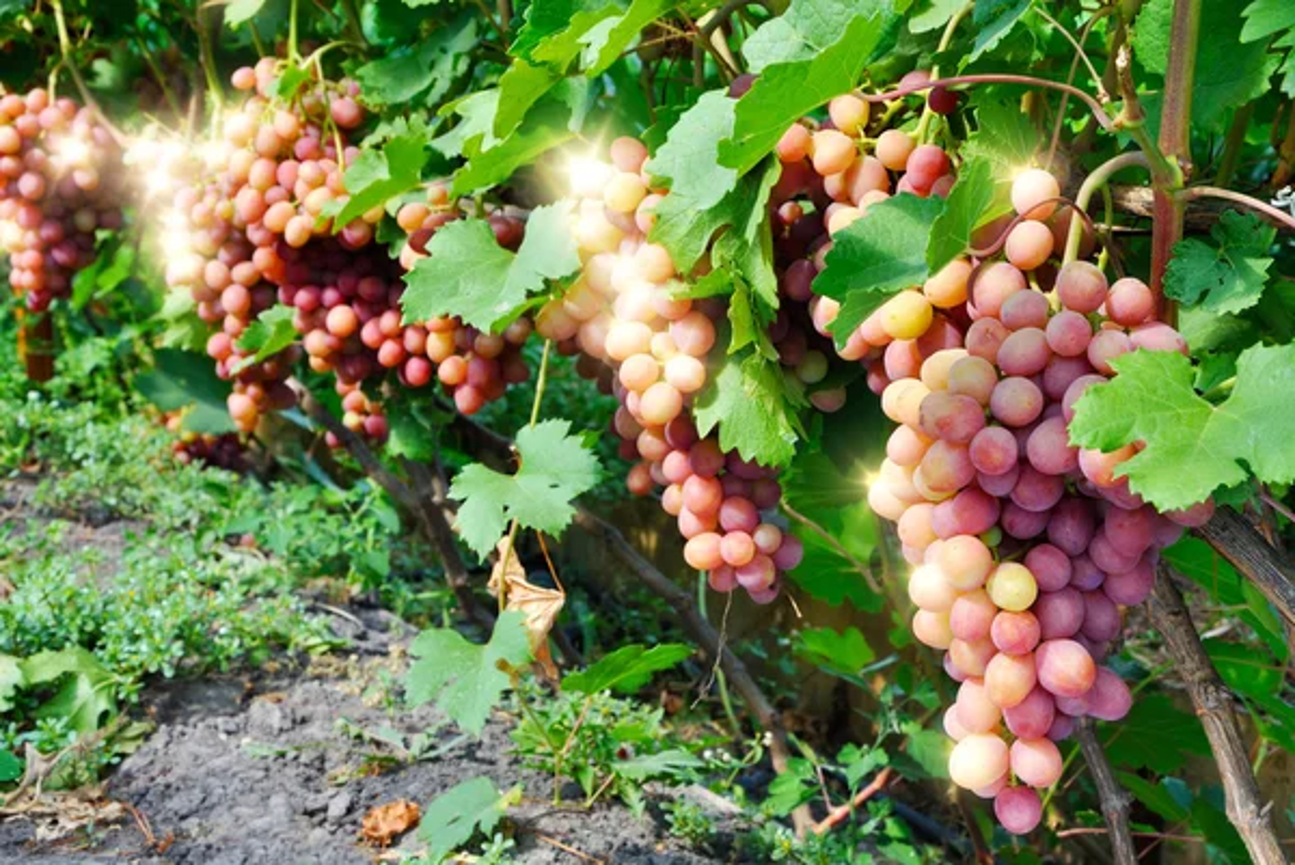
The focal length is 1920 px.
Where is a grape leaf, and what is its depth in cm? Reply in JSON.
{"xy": [488, 270], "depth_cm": 105.2}
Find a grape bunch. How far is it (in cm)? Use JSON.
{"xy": [1017, 492], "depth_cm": 82.1}
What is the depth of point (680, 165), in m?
0.901
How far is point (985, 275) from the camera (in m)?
0.844
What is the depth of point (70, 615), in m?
1.341
